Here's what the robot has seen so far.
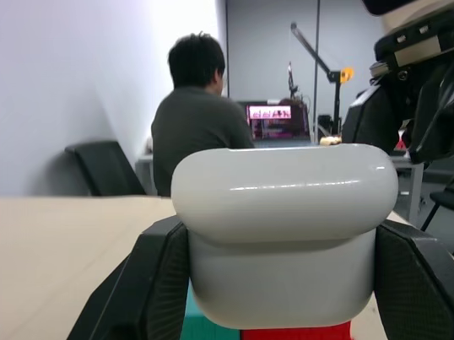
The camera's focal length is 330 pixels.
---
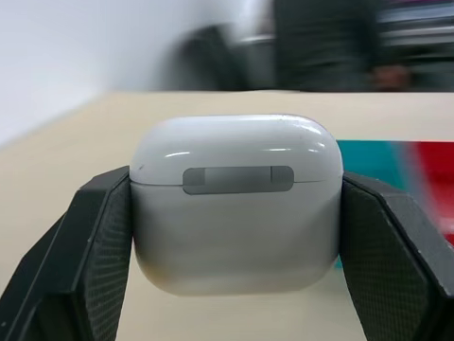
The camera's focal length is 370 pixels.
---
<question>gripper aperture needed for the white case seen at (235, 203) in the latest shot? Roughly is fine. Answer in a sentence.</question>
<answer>I'd put it at 5 cm.</answer>
